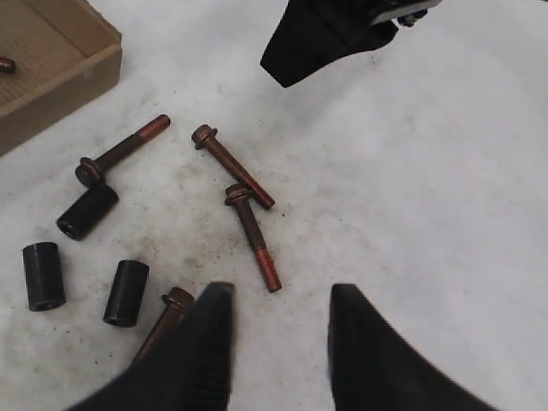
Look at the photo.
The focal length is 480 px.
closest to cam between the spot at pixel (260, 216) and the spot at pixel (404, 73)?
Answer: The spot at pixel (260, 216).
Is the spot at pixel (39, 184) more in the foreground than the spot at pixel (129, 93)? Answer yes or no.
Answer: Yes.
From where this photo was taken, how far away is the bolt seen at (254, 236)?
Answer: 0.309 metres.
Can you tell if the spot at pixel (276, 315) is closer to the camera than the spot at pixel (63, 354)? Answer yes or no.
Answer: No.
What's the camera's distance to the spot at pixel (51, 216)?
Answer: 0.287 metres.
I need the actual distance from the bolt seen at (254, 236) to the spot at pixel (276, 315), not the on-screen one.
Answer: 0.051 metres.
